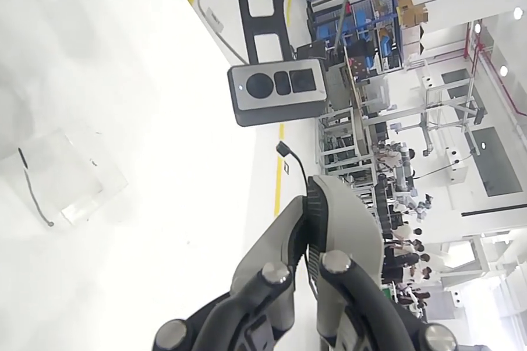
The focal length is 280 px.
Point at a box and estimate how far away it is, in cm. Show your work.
Location: (410, 14)
Opposite edges: (397, 12), (426, 10)
Apparent size = sqrt((426 - 397)**2 + (12 - 10)**2) = 29 px
Actual size ~ 48.2 cm
Depth = focal length * actual size / apparent size = 280 * 48.2 / 29 = 465.4 cm
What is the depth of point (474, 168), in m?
6.179
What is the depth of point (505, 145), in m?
5.986
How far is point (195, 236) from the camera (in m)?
0.532
